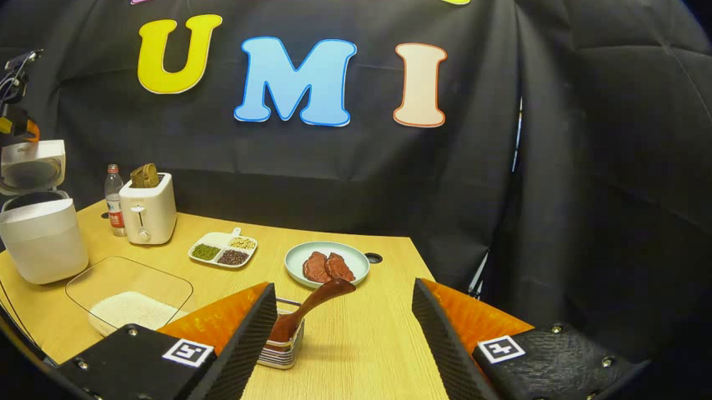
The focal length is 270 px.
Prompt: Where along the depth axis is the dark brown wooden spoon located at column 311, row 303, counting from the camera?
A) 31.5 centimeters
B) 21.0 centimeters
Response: A

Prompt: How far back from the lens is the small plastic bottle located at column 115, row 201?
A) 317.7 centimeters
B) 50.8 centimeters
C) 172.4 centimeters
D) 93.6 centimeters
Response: B

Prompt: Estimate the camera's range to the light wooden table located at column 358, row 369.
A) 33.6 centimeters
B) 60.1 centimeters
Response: A

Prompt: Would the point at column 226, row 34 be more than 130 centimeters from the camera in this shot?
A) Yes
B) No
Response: B

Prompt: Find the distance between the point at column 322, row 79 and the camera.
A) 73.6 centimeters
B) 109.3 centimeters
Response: A

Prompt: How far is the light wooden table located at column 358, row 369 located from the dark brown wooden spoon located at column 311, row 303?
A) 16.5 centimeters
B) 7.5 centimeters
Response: A

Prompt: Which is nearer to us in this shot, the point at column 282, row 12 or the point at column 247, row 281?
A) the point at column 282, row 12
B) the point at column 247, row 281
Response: B

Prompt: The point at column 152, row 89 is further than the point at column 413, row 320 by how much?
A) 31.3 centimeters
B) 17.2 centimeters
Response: B

